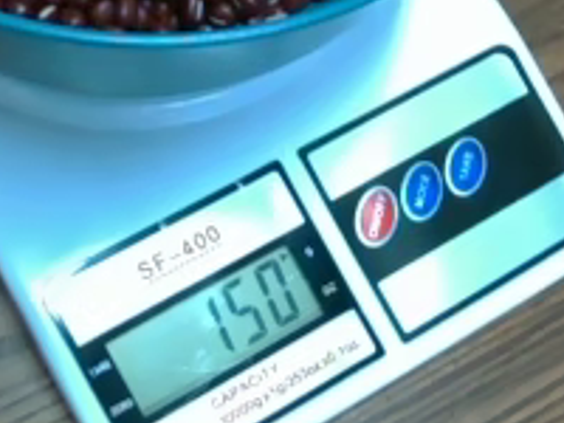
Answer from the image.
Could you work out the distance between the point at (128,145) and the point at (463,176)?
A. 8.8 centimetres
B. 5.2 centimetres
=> A. 8.8 centimetres
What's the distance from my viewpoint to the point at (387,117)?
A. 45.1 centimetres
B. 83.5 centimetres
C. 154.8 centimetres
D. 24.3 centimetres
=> D. 24.3 centimetres
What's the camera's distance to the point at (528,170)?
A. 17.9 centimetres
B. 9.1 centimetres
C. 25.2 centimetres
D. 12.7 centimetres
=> C. 25.2 centimetres
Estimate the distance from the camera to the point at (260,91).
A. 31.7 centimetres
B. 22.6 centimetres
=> B. 22.6 centimetres
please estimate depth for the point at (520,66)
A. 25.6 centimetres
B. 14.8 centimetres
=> A. 25.6 centimetres
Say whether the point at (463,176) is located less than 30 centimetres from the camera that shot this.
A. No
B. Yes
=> B. Yes
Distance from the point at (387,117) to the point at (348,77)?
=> 1.4 centimetres
